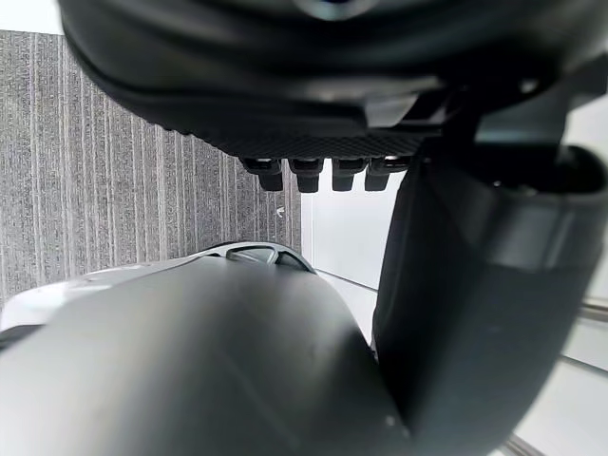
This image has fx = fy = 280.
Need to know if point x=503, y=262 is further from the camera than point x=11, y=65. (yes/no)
no
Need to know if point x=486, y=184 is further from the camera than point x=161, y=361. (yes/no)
no
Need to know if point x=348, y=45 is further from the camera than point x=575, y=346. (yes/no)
no
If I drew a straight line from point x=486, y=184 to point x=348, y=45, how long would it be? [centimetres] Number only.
2.8
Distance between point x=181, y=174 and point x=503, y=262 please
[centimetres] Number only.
57.9
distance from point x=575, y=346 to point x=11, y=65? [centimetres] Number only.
76.7
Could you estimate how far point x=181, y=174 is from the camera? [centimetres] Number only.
53.0
